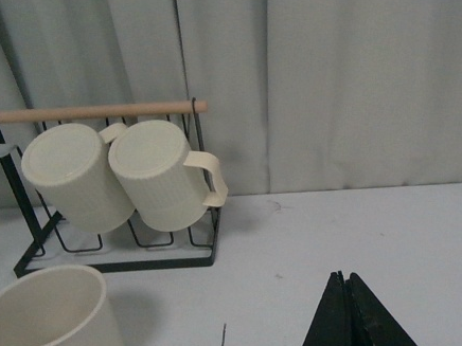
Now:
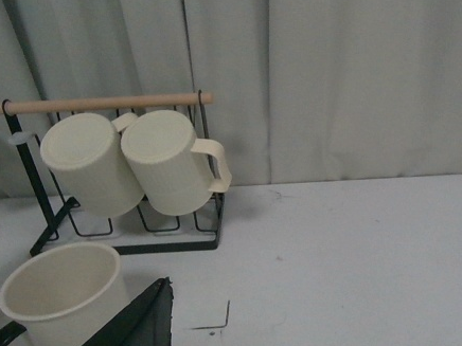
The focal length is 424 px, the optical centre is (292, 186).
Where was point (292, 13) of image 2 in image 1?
[292, 15]
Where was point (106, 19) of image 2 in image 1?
[94, 22]
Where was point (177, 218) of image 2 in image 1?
[170, 233]
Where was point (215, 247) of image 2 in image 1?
[211, 263]
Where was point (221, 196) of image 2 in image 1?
[218, 209]
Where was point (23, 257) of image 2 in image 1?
[8, 275]
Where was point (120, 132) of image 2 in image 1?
[108, 144]
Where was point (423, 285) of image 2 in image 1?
[432, 306]
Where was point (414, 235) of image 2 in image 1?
[421, 250]
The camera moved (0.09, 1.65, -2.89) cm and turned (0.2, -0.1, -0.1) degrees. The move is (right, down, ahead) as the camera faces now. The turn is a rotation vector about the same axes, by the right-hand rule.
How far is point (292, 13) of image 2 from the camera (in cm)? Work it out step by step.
Same point in image 1: (292, 15)
Lens distortion: small
With the camera's turn undone = (292, 15) rotated by (-0.2, 0.1, 0.1) degrees = (293, 17)
Parallax in y = 17 - 13 = 4 px, too small to triangulate
Depth ≈ 47.7 cm
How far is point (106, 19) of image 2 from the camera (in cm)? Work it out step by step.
Same point in image 1: (94, 22)
Lens distortion: small
With the camera's turn undone = (94, 22) rotated by (-0.2, 0.1, 0.1) degrees = (95, 23)
Parallax in x = 95 - 106 = -11 px
Pixels from centre = 95 - 292 = -197 px
Depth = (focal length · move right - pixels from centre · move ahead) / parallax = (424 · 0.09 - (-197) · (-2.89)) / (-11) = (38.16 - 569.33) / (-11) = -531.17 / (-11) = 48.3 cm
